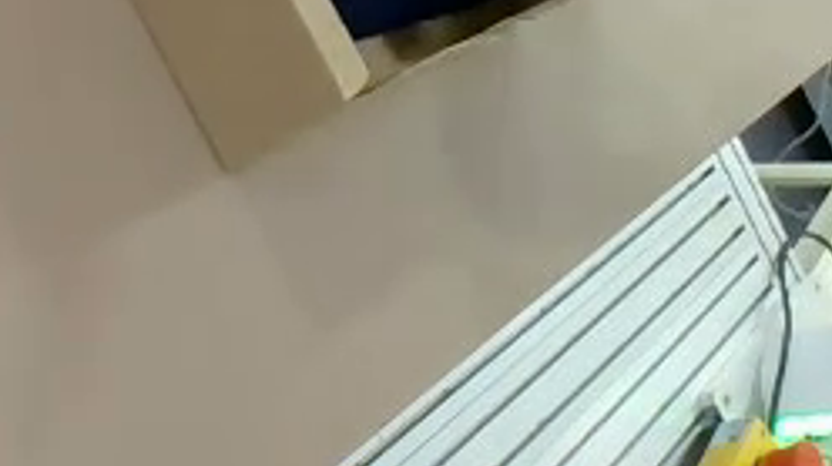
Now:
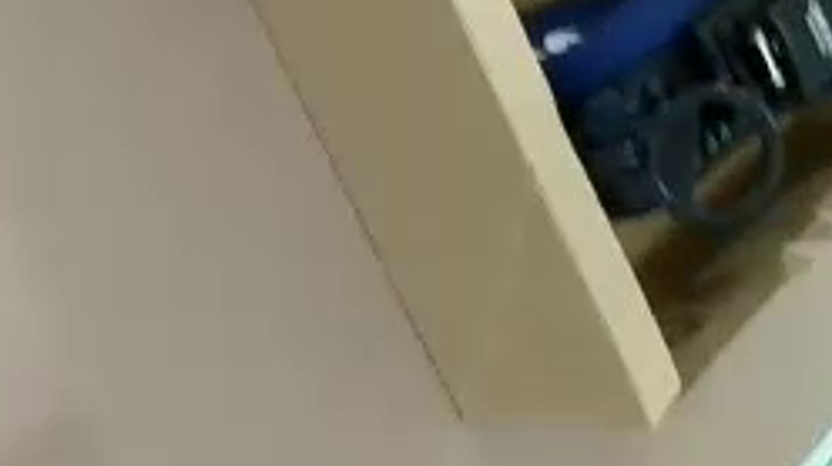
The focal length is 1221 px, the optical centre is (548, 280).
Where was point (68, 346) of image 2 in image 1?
out of view
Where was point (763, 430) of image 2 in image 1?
[505, 245]
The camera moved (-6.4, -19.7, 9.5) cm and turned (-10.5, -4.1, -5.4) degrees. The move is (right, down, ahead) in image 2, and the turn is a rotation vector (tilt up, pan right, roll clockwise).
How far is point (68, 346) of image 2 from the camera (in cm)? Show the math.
Same point in image 1: out of view, so can't triangulate
Depth: about 30.8 cm
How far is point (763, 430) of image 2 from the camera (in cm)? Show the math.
Same point in image 1: (505, 245)
Lens distortion: small
With the camera's turn undone = (505, 245) rotated by (10.5, 4.1, 5.4) degrees = (607, 18)
Parallax in y = 18 - 430 = -412 px
Pixels from centre = 18 - 280 = -262 px
Depth = (focal length * move down - pixels from centre * move ahead) / parallax = (1221 * (-19.7) - (-262) * 9.5) / (-412) = (-24053.7 - (-2489)) / (-412) = -21564.7 / (-412) = 52.3 cm
